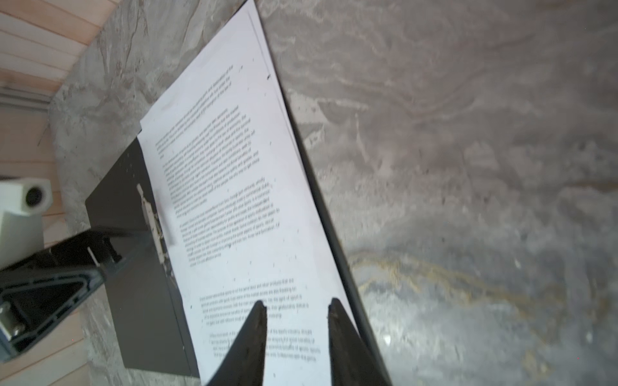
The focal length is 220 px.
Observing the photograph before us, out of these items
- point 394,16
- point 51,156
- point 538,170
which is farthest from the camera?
point 51,156

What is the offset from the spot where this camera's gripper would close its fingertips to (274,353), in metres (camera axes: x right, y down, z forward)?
(-0.017, 0.091, 0.103)

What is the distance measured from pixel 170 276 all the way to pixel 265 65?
0.26 m

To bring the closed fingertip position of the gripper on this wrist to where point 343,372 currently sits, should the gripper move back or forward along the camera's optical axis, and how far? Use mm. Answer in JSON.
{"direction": "back", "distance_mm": 30}

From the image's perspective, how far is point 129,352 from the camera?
14.81 inches

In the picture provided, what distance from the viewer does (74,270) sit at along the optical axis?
186 millimetres

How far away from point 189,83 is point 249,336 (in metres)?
0.24

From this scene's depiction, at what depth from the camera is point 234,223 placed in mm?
212

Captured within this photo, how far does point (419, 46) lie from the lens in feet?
0.41

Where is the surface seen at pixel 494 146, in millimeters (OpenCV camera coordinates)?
(102, -21, 110)

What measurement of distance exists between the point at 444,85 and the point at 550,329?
0.13 m

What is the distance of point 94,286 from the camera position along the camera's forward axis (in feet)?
0.63

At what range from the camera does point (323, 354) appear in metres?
0.17

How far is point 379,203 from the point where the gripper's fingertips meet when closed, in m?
0.08

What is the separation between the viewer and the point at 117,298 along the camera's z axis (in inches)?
15.04

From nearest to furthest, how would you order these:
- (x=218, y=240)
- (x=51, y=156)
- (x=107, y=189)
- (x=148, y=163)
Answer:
1. (x=218, y=240)
2. (x=148, y=163)
3. (x=107, y=189)
4. (x=51, y=156)

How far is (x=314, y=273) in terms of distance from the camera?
0.553 ft

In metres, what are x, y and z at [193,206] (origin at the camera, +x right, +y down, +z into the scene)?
(-0.114, 0.018, 0.244)

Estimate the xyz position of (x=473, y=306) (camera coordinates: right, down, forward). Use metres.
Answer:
(0.100, 0.061, 0.120)

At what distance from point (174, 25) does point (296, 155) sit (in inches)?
8.17

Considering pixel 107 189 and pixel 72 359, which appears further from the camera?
pixel 72 359

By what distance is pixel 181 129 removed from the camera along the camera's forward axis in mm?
246

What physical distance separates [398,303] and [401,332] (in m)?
0.02

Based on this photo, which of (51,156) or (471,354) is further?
(51,156)

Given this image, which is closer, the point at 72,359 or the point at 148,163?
the point at 148,163

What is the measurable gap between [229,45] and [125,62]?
0.682 feet

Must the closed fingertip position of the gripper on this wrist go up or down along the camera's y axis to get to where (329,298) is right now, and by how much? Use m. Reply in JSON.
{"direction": "down", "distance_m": 0.027}
